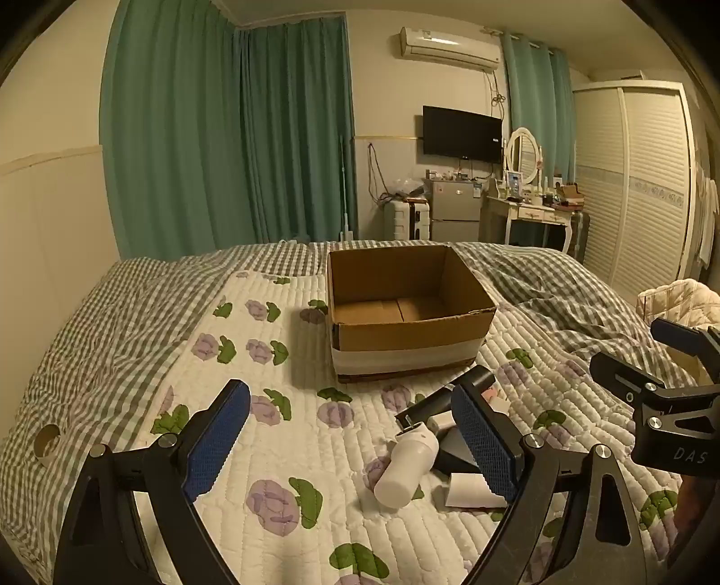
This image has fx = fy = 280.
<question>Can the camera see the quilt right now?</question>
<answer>Yes.</answer>
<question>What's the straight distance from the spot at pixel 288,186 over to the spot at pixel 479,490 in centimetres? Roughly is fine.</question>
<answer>238 centimetres.</answer>
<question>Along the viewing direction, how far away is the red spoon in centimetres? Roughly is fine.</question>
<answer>Red spoon not found.</answer>
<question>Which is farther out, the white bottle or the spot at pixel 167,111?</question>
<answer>The spot at pixel 167,111.</answer>
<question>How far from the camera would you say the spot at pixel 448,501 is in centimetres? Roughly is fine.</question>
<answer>20 centimetres.</answer>
